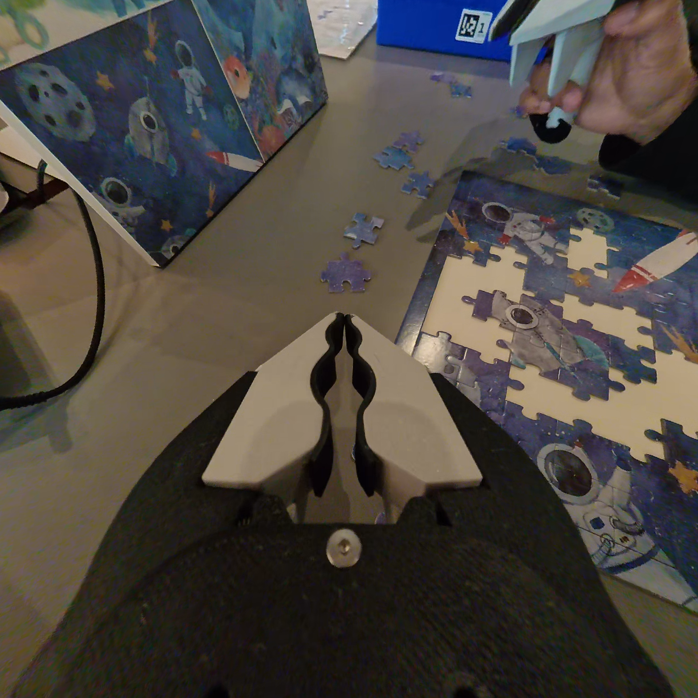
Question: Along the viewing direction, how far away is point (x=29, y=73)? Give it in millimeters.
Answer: Around 144 mm

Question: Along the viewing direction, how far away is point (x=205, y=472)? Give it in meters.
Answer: Around 0.066 m

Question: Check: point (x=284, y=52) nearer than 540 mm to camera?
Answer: Yes

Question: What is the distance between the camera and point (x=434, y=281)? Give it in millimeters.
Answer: Around 227 mm

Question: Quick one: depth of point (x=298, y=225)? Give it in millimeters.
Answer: Around 250 mm

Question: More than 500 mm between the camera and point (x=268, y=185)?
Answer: No

